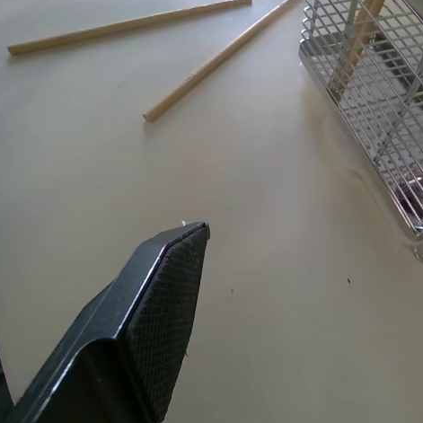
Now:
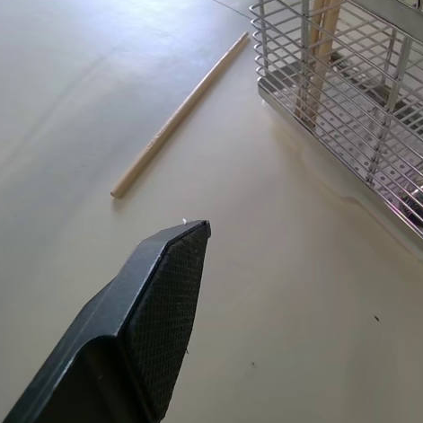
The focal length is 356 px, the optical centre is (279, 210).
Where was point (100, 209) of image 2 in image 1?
[130, 127]
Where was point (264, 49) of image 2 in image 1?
[313, 14]
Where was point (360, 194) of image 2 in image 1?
[365, 171]
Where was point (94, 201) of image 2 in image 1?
[127, 119]
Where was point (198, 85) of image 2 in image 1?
[243, 32]
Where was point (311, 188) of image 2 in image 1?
[323, 155]
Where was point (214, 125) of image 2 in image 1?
[249, 74]
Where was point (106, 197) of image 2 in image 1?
[138, 117]
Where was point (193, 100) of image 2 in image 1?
[236, 45]
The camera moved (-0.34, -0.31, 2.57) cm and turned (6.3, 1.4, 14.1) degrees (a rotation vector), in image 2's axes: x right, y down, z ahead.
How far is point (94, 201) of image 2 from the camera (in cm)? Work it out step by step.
Match in image 1: (127, 119)
Lens distortion: small
Without the rotation = (127, 119) rotated by (-6.3, -1.4, -14.1) degrees = (106, 199)
Disparity in x = 106 − 94 = 12 px
Pixels from centre = 106 − 279 = -173 px
Depth = (focal length × move right − pixels from centre × move ahead) ÷ disparity = (356 × (-0.34) − (-173) × 2.57) ÷ 12 = (-121.04 − (-444.61)) ÷ 12 = 323.57 ÷ 12 = 27.0 cm
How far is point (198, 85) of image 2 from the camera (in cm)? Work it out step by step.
Match in image 1: (243, 32)
Lens distortion: small
Without the rotation = (243, 32) rotated by (-6.3, -1.4, -14.1) degrees = (200, 92)
Disparity in y = 92 − 85 = 7 px, too small to triangulate
Estimated depth ≈ 34.2 cm
